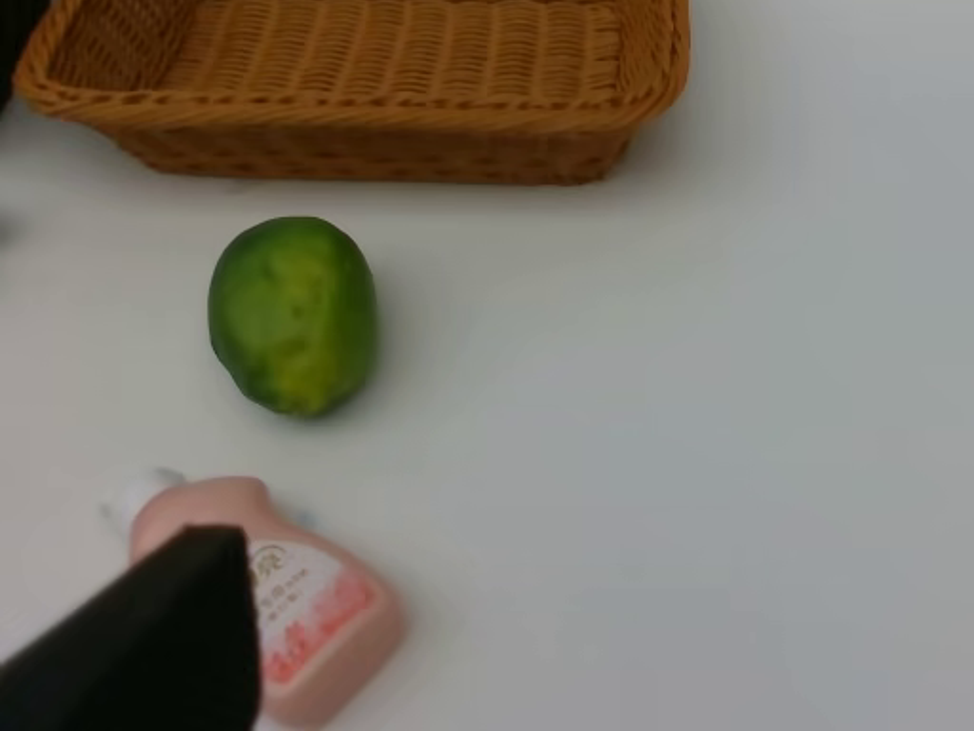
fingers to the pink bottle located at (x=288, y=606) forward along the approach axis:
182 mm
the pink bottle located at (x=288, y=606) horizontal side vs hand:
left
